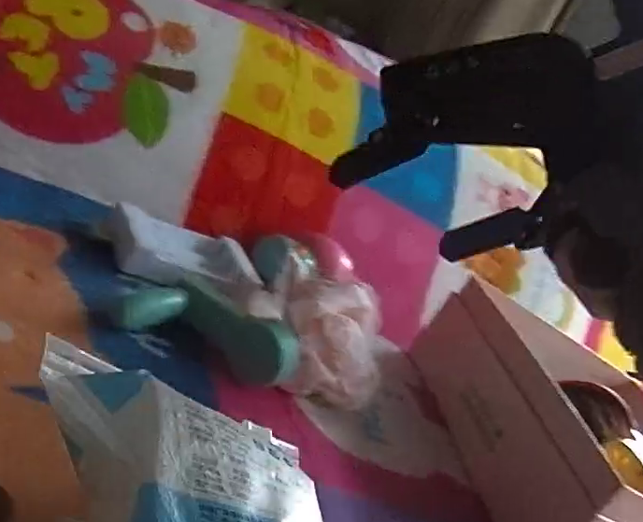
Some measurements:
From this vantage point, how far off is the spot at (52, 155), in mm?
The spot at (52, 155) sits about 378 millimetres away.

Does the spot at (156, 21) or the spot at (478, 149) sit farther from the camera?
The spot at (478, 149) lies farther out.

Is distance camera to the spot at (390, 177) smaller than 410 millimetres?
No

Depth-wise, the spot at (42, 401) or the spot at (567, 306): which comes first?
The spot at (42, 401) sits closer.

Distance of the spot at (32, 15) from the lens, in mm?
Roughly 387 millimetres.

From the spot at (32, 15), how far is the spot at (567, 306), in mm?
Best guess: 492 millimetres.

